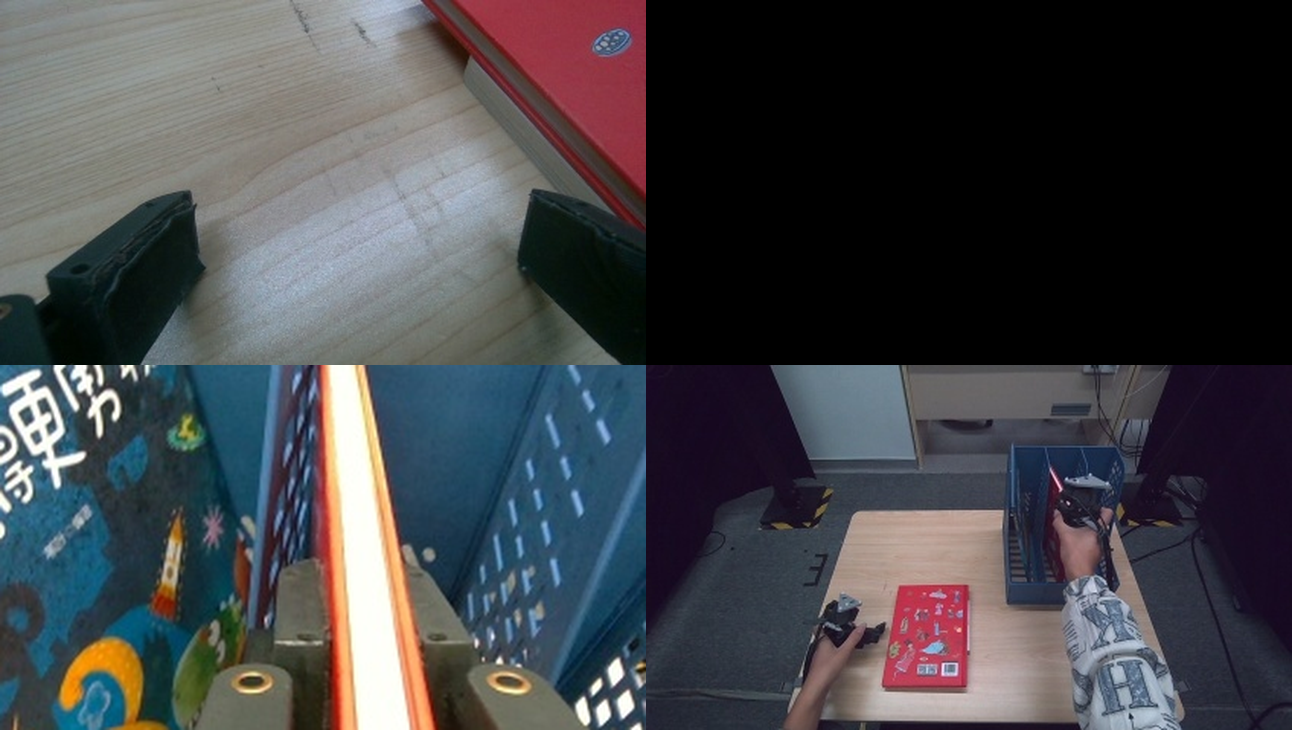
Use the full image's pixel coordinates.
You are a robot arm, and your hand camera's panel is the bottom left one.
Q: What's the distance to the spot at pixel (501, 496) from the camera position? Report lengths in centimeters. Roughly is fine.
A: 21
Q: So how much further back is the spot at pixel (406, 541) than the spot at pixel (169, 454), then? Report lengths in centimeters. Roughly is fine.
A: 6
Q: Taking the spot at pixel (29, 471) as the reference, how far behind it is the spot at pixel (525, 480) in depth? Report lengths in centimeters. Roughly is fine.
A: 6
Q: In this photo, does the spot at pixel (242, 635) lie less than 40 cm from the point the shot was taken from? Yes or no?
A: Yes
